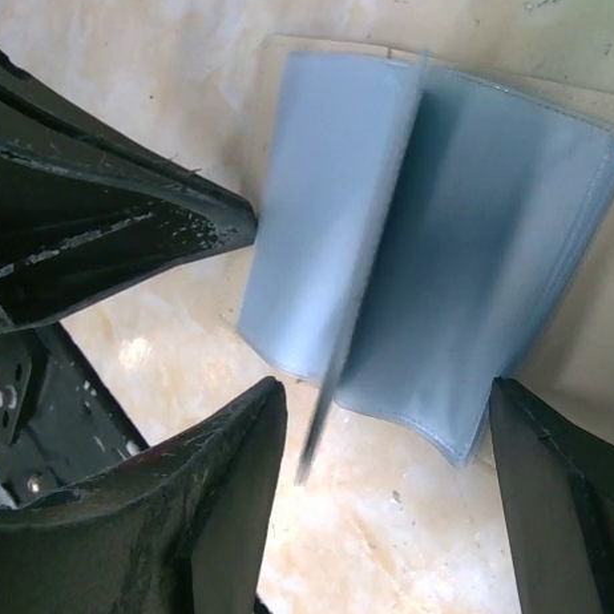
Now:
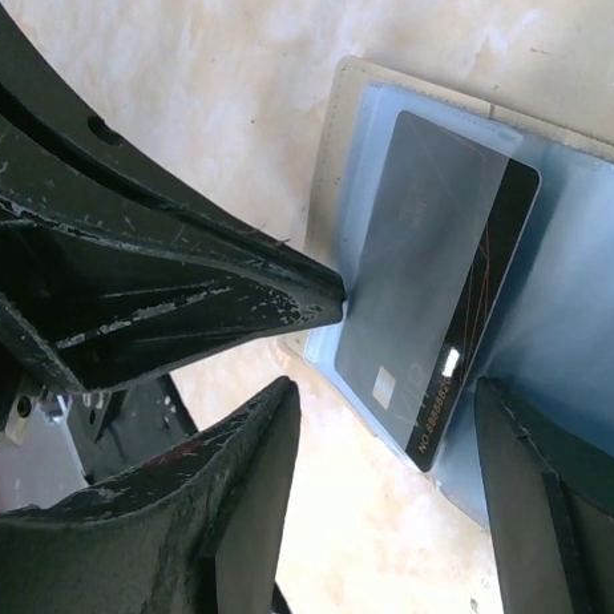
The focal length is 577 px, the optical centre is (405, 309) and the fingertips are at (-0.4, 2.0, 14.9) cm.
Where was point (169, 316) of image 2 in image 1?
[95, 245]
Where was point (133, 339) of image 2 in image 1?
[57, 276]
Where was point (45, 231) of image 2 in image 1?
out of view
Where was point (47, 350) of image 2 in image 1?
out of view
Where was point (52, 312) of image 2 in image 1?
out of view
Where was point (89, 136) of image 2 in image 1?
[0, 70]
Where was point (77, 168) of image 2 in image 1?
out of view
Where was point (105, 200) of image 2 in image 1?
[30, 127]
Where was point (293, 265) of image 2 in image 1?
[207, 191]
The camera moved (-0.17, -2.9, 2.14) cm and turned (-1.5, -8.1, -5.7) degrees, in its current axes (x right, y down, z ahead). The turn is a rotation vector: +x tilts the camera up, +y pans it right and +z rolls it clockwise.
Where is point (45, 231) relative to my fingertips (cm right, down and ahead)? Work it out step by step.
Match in image 1: out of view, so can't triangulate
Depth ≈ 13.9 cm
Right of the camera = (x − centre x) × depth ÷ focal length = (45 − 405) × 13.9 ÷ 577 = -8.7 cm
Down from the camera = (y − centre y) × depth ÷ focal length = (231 − 309) × 13.9 ÷ 577 = -1.9 cm
Offset = (right, down, depth) − fingertips = (-8.7, -1.9, 13.9) − (-0.4, 2.0, 14.9) = (-8.3, -3.9, -1.0) cm
Between the fingers? no
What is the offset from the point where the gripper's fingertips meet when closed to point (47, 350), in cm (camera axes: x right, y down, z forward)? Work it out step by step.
Match in image 1: out of view, so can't triangulate
Depth ≈ 15.0 cm
Right of the camera = (x − centre x) × depth ÷ focal length = (47 − 405) × 15.0 ÷ 577 = -9.3 cm
Down from the camera = (y − centre y) × depth ÷ focal length = (350 − 309) × 15.0 ÷ 577 = 1.1 cm
Offset = (right, down, depth) − fingertips = (-9.3, 1.1, 15.0) − (-0.4, 2.0, 14.9) = (-8.9, -0.9, 0.1) cm
Between the fingers? no
